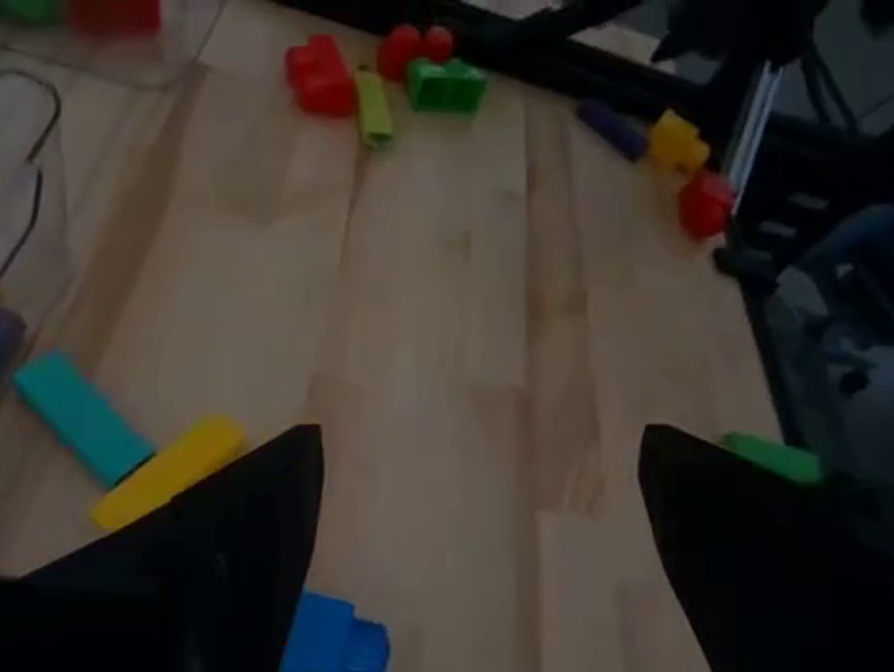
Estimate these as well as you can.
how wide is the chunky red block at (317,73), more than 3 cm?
yes
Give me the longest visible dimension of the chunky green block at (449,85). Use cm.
6.7 cm, roughly.
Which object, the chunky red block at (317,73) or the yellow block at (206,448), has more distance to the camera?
The chunky red block is farther.
